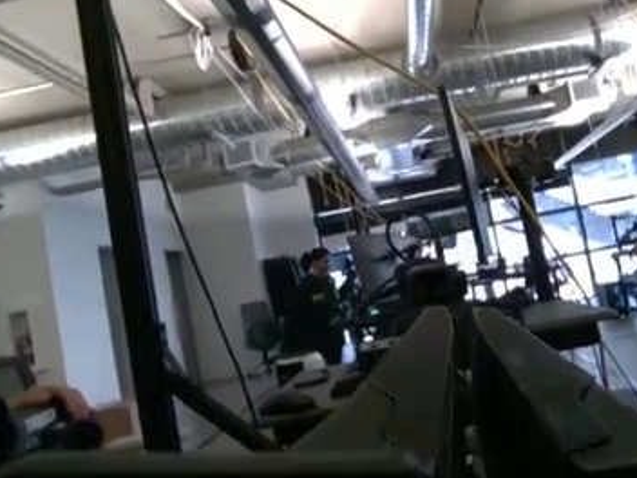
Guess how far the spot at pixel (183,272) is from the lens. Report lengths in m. 5.353 m
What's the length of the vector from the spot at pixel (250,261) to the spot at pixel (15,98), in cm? 217.2 cm
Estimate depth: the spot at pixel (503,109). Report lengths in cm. 498.0 cm
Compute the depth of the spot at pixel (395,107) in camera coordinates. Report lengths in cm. 478.5 cm
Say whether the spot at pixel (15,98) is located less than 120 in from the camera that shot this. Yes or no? no
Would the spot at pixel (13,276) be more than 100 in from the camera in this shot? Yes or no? yes
